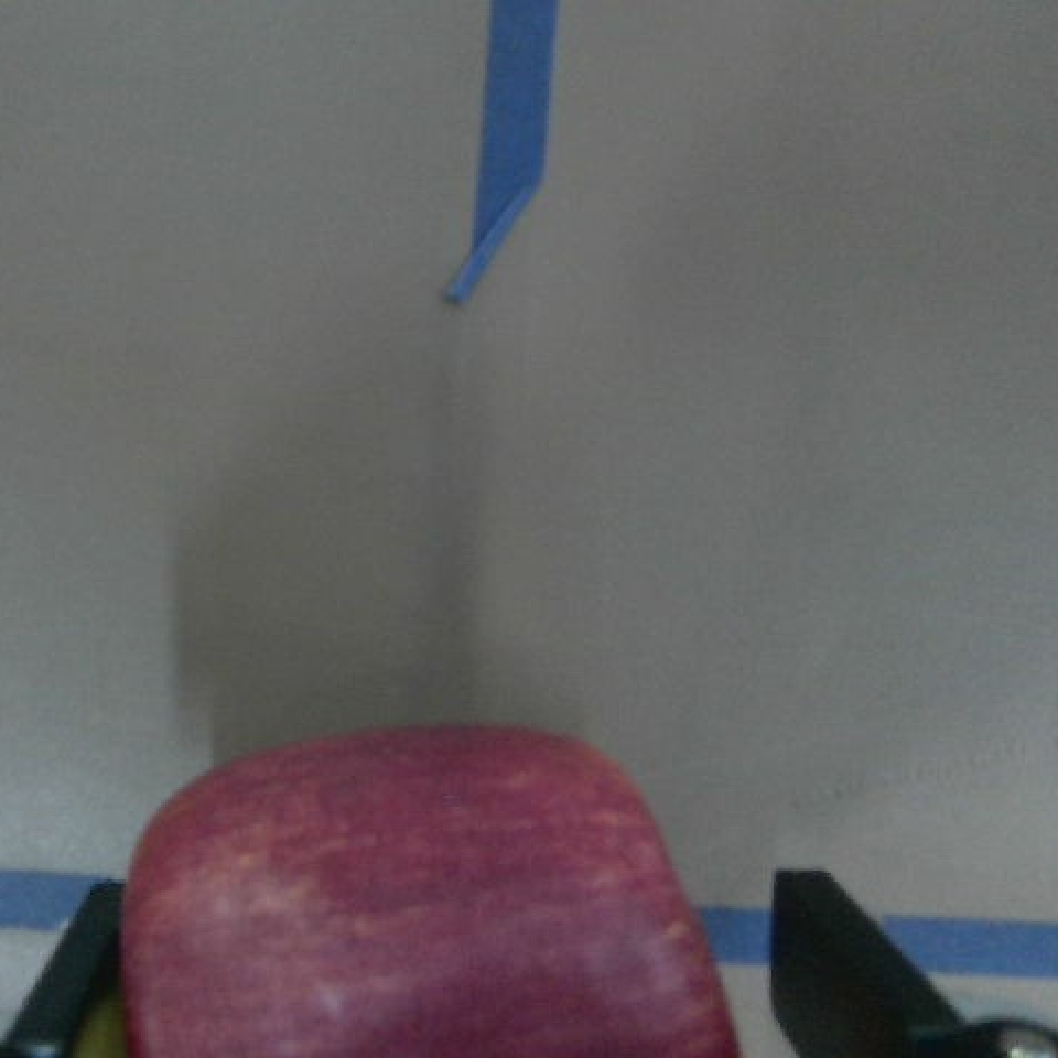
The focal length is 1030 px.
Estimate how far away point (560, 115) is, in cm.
15.2
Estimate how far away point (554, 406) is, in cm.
15.7
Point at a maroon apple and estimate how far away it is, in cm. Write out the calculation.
Position in the image: (404, 891)
Opposite edges: (128, 892), (679, 892)
Size in pixels = 679 - 128 = 551 px
True size ≈ 6.5 cm
Depth = focal length · true size / size in pixels = 1030 · 6.5 / 551 = 12.2 cm
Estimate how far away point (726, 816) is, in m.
0.16
